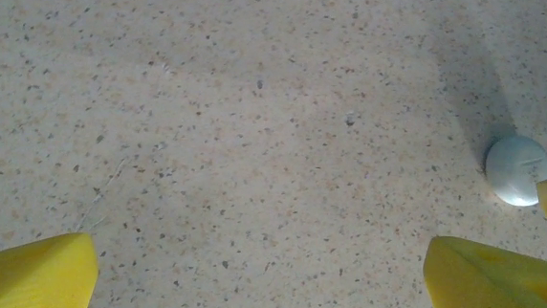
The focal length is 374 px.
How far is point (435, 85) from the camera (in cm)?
26.5
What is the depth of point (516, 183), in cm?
25.1
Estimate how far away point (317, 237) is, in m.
0.226
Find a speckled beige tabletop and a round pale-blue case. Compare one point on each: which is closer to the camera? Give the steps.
Speckled beige tabletop: at (237, 61), depth ≈ 22.4 cm
Round pale-blue case: at (520, 169), depth ≈ 25.2 cm
Compare the depths: 22.4 < 25.2
Closer: speckled beige tabletop
